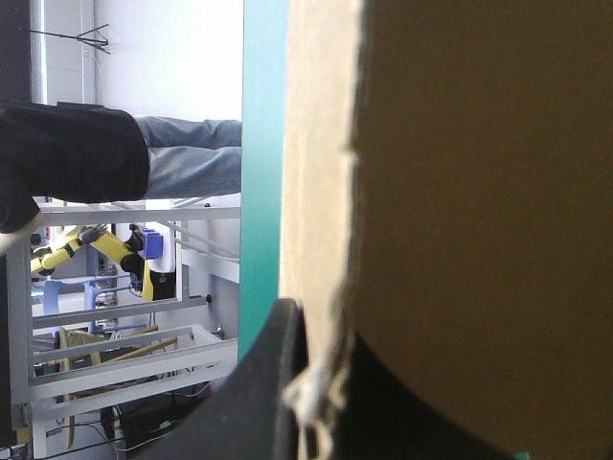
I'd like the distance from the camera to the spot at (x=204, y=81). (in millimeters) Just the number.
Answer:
2819
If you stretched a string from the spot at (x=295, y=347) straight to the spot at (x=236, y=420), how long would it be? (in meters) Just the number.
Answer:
0.025
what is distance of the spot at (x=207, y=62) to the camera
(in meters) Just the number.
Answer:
2.770
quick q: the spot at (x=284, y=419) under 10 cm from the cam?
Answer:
Yes.
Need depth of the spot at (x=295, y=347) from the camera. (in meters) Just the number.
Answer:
0.092
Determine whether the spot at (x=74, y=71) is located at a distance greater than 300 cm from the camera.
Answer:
Yes.
